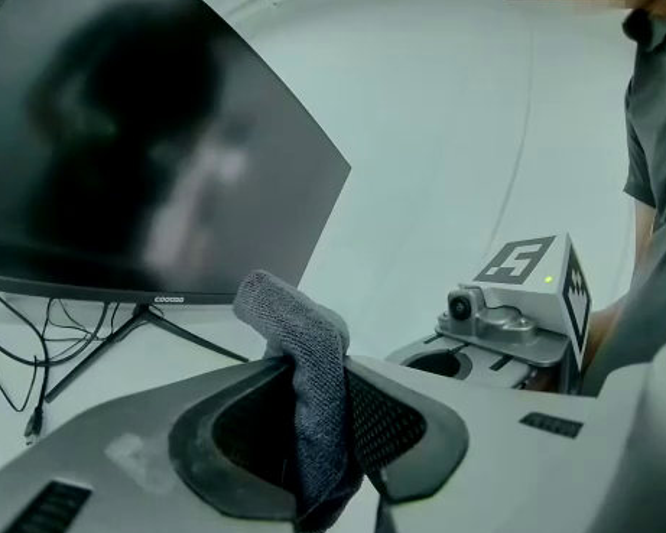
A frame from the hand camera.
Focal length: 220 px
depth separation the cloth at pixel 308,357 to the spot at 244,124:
15 cm
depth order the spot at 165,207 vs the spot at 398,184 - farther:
The spot at 398,184
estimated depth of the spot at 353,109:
93 cm
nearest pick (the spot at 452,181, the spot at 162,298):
The spot at 162,298
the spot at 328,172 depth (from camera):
44 cm
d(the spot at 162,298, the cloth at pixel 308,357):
28 cm
